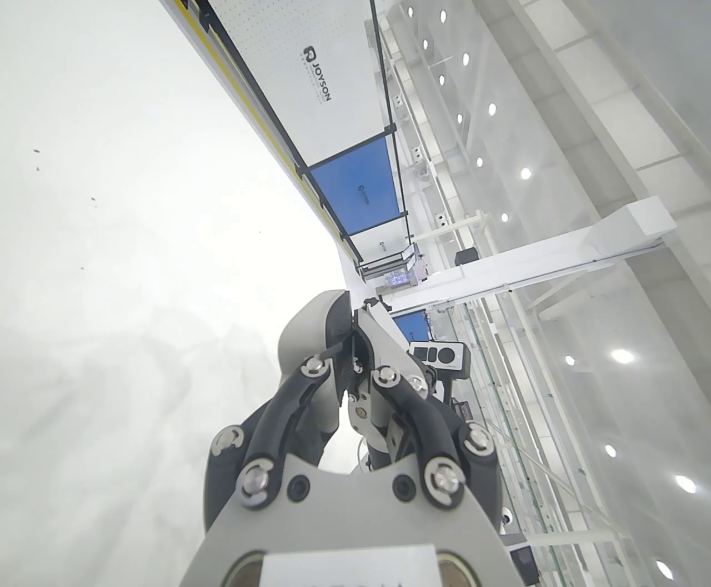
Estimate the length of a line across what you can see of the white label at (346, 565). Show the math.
Actual span: about 3.4 cm
Opposite edges: (263, 565), (437, 565)
Apparent span = 437 - 263 = 174 px
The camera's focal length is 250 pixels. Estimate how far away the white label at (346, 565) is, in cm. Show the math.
Depth = focal length * actual span / apparent span = 250 * 3.4 / 174 = 4.9 cm
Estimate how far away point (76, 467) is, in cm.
11.6
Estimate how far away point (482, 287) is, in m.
3.775
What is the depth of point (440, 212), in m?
4.957
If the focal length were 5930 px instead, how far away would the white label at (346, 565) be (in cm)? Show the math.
Depth = focal length * actual span / apparent span = 5930 * 3.4 / 174 = 115.9 cm
